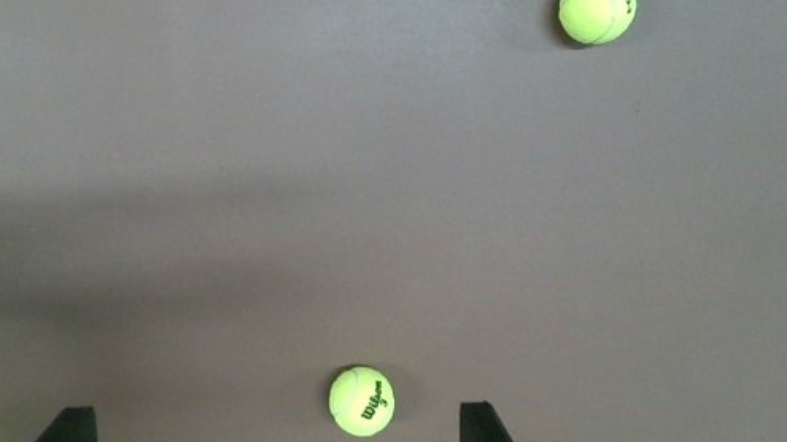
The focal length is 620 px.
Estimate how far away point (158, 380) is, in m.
0.678
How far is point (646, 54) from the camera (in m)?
0.616
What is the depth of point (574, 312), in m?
0.663
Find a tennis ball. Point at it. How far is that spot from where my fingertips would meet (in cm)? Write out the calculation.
Where the fingertips would meet: at (279, 412), depth ≈ 16.4 cm
Tennis ball: at (597, 2), depth ≈ 55.2 cm
Ahead = object depth − fingertip depth = 55.2 − 16.4 = 38.8 cm
Right of the fingertips ≈ 26.1 cm
Down from the fingertips ≈ -22.8 cm
Distance = √(ahead² + right² + down²) = √(38.8² + 26.1² + (-22.8)²) = 52.0 cm
